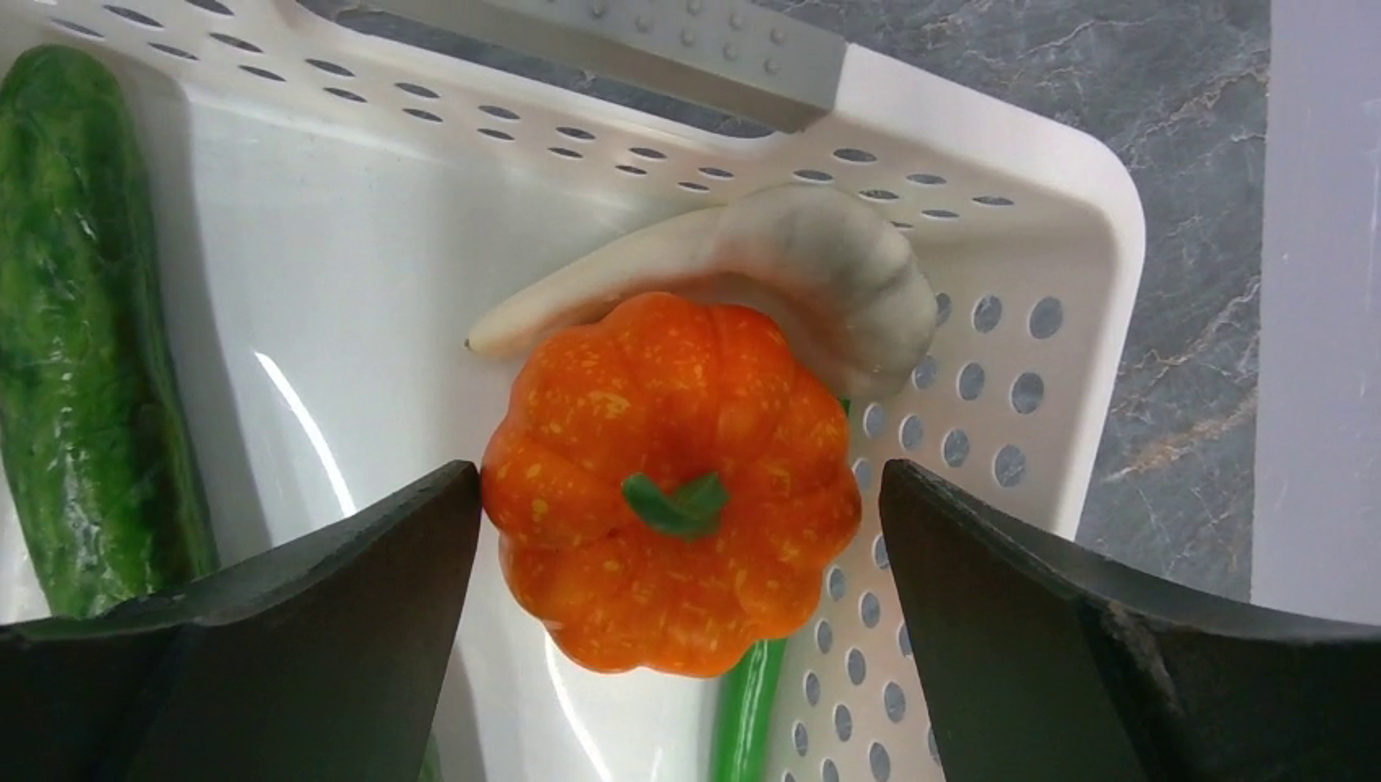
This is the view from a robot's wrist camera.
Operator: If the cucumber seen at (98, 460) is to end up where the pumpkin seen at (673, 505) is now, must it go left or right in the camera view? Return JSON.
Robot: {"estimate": "right"}
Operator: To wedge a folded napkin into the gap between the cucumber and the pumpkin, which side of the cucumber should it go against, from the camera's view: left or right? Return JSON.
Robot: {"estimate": "right"}
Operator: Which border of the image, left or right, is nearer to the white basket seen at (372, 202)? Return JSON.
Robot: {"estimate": "left"}
